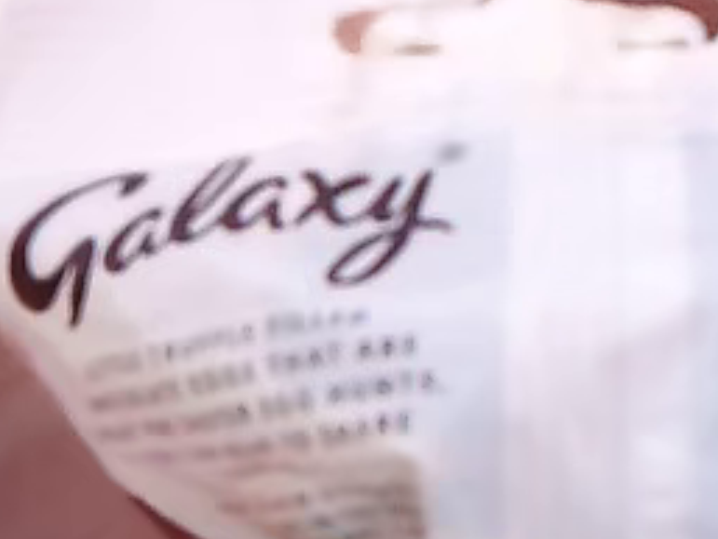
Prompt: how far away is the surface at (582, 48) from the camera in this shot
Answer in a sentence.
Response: It's 104 millimetres away.

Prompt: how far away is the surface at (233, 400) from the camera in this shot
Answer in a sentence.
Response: It's 102 millimetres away.

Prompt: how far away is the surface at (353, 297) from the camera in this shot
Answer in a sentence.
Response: It's 98 millimetres away.

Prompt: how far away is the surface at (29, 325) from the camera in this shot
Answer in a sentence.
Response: It's 114 millimetres away.

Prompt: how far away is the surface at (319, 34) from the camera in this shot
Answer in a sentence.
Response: It's 115 millimetres away.

